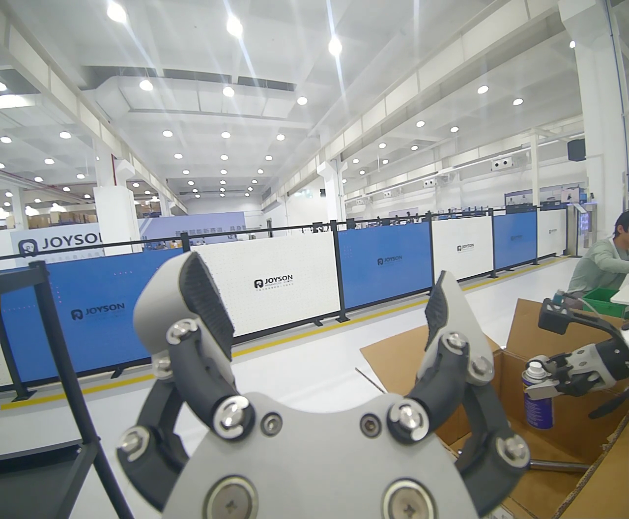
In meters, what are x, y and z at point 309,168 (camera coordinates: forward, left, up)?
(8.049, 0.403, 3.145)

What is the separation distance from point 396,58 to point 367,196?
381.0 centimetres

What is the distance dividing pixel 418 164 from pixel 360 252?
655.8 centimetres

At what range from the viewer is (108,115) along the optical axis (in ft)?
16.709

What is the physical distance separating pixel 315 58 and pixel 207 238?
5007 mm

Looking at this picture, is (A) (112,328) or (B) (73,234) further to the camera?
(B) (73,234)

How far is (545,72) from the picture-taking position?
5275 mm

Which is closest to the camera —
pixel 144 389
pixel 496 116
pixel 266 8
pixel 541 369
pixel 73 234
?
pixel 541 369

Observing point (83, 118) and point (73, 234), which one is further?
point (83, 118)

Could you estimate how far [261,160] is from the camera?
7880 mm

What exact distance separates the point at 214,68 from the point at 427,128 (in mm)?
6185

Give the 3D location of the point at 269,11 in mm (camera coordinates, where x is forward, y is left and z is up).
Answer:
(3916, 951, 4466)

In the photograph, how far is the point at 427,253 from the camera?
3.120 metres

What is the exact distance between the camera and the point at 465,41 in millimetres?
4756

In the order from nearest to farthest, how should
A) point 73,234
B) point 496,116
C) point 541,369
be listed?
1. point 541,369
2. point 73,234
3. point 496,116

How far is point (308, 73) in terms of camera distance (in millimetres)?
5300

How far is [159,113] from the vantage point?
5573 millimetres

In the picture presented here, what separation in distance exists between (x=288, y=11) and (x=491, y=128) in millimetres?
6307

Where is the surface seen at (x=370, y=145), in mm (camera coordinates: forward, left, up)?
(7862, -1651, 3846)

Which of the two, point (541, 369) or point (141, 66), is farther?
point (141, 66)

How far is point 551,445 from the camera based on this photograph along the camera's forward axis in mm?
394

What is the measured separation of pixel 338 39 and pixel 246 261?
17.366 feet

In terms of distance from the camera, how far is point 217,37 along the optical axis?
415.9 centimetres
